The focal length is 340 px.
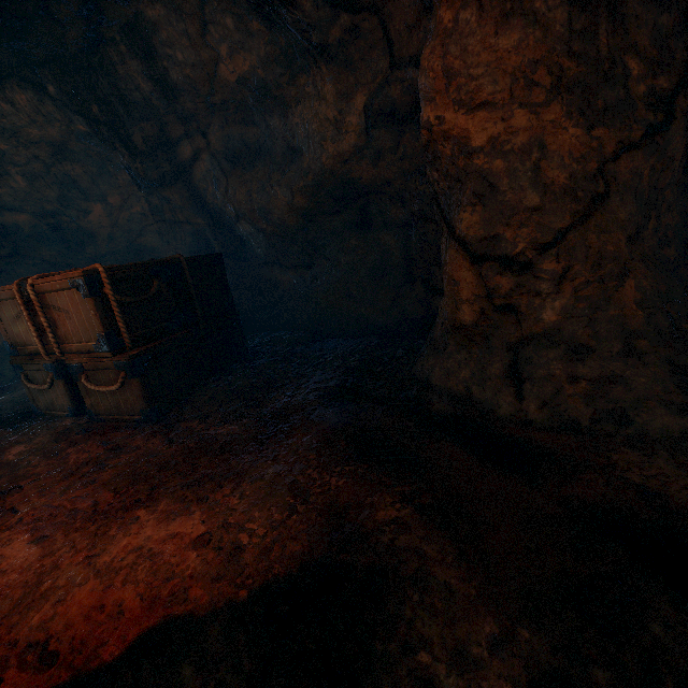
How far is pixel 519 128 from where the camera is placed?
2.43 m

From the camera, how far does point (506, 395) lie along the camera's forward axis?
8.86 ft

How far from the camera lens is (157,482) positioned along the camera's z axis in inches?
107

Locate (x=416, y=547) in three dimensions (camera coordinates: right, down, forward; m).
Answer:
(0.36, 1.01, 1.71)

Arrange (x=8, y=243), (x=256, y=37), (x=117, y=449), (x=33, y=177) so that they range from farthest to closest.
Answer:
(x=8, y=243) > (x=33, y=177) > (x=256, y=37) > (x=117, y=449)

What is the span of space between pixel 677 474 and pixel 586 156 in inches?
83.6

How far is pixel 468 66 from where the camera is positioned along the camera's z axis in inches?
97.3

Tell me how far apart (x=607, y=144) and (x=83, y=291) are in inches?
185

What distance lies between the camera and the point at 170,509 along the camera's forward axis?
2.37 meters

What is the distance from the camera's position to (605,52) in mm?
2348

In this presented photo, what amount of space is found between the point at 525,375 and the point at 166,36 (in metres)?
6.80

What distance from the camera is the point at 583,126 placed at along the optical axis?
243 centimetres

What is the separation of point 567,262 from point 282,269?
5.70 m

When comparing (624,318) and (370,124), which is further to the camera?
(370,124)

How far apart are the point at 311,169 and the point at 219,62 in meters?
2.10

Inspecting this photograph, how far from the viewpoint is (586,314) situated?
2414 millimetres

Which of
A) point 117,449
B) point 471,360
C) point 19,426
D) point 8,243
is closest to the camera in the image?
point 471,360

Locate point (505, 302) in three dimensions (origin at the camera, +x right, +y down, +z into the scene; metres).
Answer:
(1.25, -0.32, 2.65)

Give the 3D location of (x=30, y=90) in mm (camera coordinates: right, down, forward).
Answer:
(-5256, -4246, 5770)

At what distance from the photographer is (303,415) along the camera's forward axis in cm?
332

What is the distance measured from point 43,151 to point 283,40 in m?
5.44

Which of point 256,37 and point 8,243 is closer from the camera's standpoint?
point 256,37
